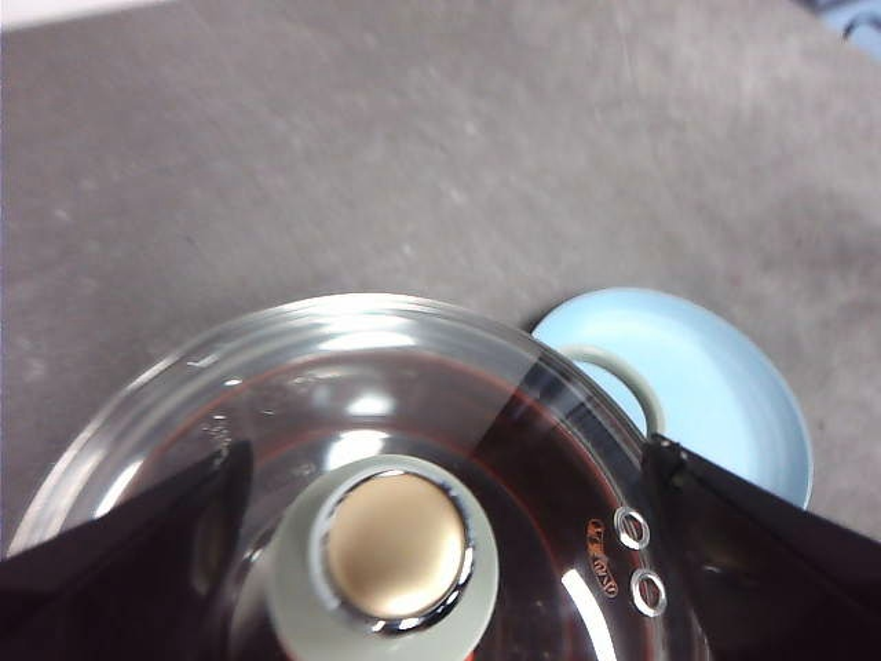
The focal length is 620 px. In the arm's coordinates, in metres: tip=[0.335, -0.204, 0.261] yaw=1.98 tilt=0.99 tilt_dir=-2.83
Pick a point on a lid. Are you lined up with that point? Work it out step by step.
Lid: at (448, 508)
Going straight down, the gripper lands at: (422, 543)
Offset right in the image ~ 0.007 m
Offset up in the image ~ 0.011 m
Image right, in the arm's axes = (cos(yaw), sin(yaw)) = (cos(1.98), sin(1.98)) = (-0.398, 0.917)
Image up, in the arm's axes = (-sin(yaw), cos(yaw)) = (-0.917, -0.398)
Move = offset right * image right + offset up * image up = 0.007 * (-0.398, 0.917) + 0.011 * (-0.917, -0.398) = (-0.013, 0.002) m
New position = tip + move = (0.335, -0.204) + (-0.013, 0.002) = (0.322, -0.202) m
Distance to move = sqrt((-0.013)**2 + 0.002**2) = 0.013 m
Lined up (within 0.02 m)? 0.013 < 0.02, so yes
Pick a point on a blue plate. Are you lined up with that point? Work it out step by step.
Blue plate: at (730, 405)
Going straight down, the gripper lands at: (422, 543)
Offset right in the image ~ 0.237 m
Offset up in the image ~ 0.167 m
Image right, in the arm's axes = (cos(yaw), sin(yaw)) = (cos(1.98), sin(1.98)) = (-0.398, 0.917)
Image up, in the arm's axes = (-sin(yaw), cos(yaw)) = (-0.917, -0.398)
Move = offset right * image right + offset up * image up = 0.237 * (-0.398, 0.917) + 0.167 * (-0.917, -0.398) = (-0.247, 0.151) m
New position = tip + move = (0.335, -0.204) + (-0.247, 0.151) = (0.088, -0.053) m
Distance to move = sqrt((-0.247)**2 + 0.151**2) = 0.289 m
Lined up (within 0.02 m)? 0.289 >= 0.02, so no
